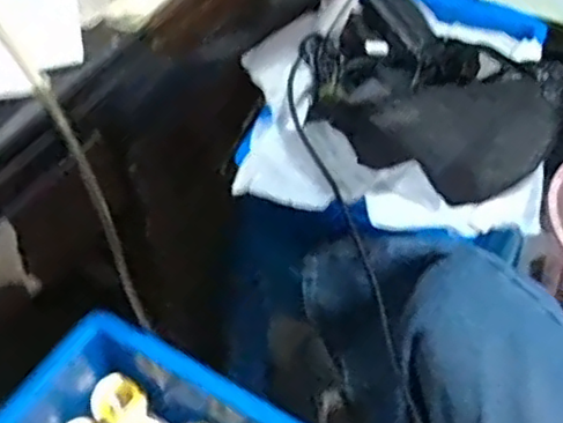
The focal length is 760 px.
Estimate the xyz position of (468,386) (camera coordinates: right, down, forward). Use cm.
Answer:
(13.0, 12.1, 51.7)

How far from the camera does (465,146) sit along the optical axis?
707 mm

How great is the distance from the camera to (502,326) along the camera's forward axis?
1.694 ft

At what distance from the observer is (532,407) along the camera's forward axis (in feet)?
1.639

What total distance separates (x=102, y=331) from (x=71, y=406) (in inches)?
3.03

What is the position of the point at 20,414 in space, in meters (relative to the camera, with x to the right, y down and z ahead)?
(-0.196, 0.154, 0.624)

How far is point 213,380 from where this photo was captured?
0.572 m

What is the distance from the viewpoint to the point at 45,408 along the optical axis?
24.71 inches

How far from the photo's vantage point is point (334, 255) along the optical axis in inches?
27.70

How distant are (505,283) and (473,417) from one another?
3.75 inches

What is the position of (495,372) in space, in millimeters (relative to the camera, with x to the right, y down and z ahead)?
(147, 111, 510)

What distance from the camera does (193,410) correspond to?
61.6 cm

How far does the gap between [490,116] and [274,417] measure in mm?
351

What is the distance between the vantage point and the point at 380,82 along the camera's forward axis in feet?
2.453

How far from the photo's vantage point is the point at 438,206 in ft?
2.150
